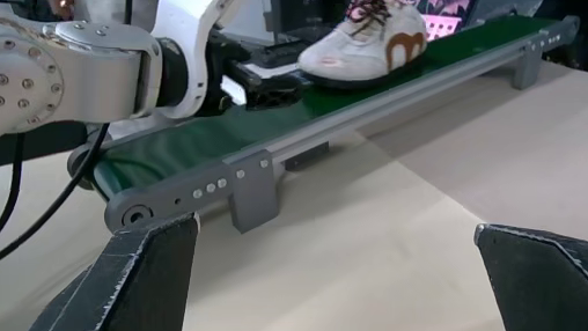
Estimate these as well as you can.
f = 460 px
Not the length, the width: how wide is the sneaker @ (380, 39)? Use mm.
76 millimeters.
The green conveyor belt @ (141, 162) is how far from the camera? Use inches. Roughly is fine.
14 inches.
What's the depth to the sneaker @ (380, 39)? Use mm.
459 millimeters.
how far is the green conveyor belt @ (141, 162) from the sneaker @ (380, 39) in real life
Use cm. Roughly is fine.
26 centimeters.
